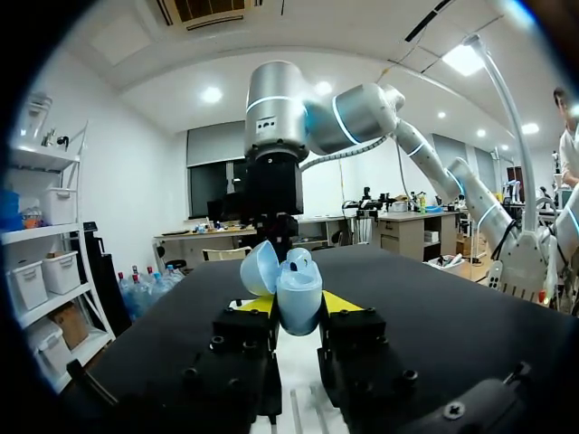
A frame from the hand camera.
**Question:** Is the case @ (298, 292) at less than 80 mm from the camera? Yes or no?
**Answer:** No.

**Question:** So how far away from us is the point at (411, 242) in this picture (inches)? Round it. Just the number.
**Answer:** 66

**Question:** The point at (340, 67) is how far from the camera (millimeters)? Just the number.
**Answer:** 1609

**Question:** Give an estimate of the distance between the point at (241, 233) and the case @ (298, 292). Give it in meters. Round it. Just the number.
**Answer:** 2.23

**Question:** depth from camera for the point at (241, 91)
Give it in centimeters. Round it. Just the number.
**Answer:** 197

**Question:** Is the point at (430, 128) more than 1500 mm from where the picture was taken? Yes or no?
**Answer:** Yes.

